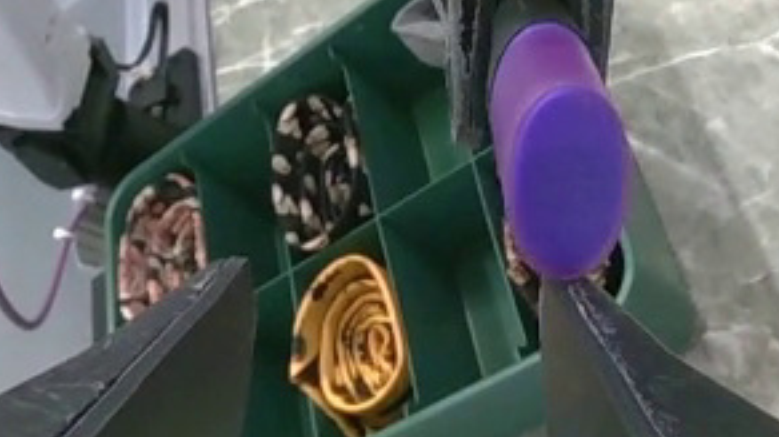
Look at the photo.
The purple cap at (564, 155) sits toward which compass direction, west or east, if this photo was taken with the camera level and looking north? east
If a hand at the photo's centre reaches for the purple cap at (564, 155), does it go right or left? right
